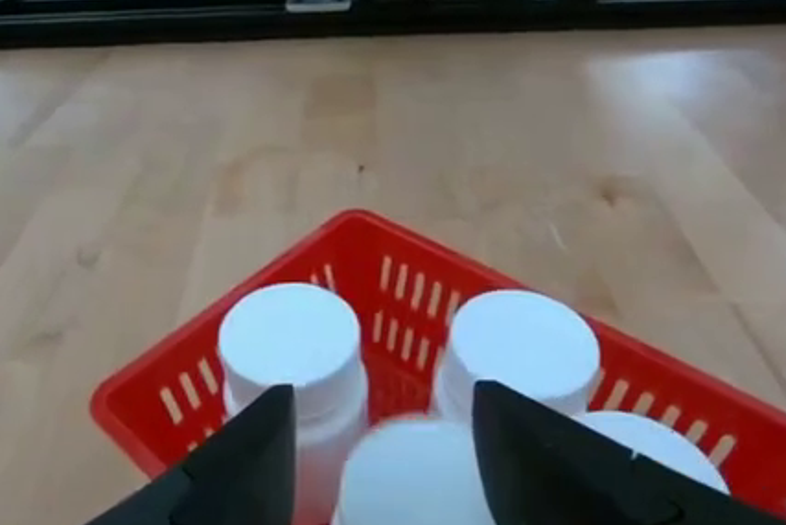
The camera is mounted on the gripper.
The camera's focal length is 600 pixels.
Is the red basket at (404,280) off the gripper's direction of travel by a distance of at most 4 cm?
yep
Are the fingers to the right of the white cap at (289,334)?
yep
